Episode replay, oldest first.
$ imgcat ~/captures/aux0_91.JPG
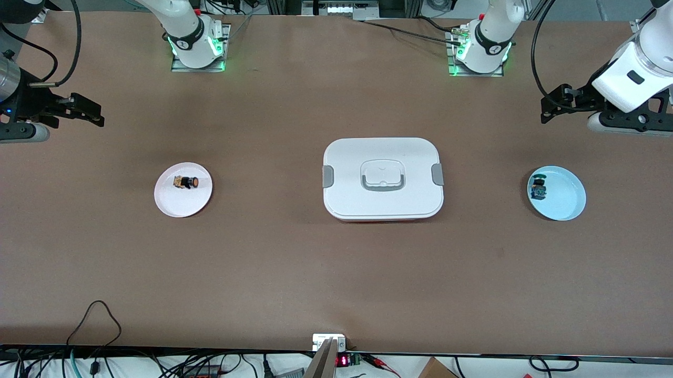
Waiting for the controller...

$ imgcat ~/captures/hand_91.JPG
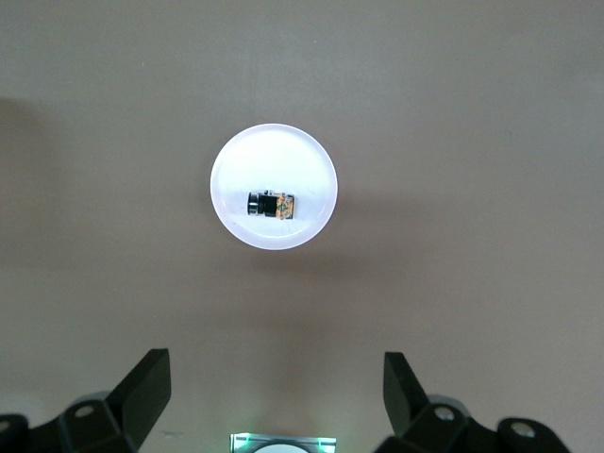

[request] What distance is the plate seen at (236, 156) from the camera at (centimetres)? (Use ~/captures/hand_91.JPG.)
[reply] 53.6
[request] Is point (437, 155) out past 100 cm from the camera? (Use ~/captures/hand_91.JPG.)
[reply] No
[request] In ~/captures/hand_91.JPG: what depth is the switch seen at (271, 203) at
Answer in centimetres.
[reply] 52.7
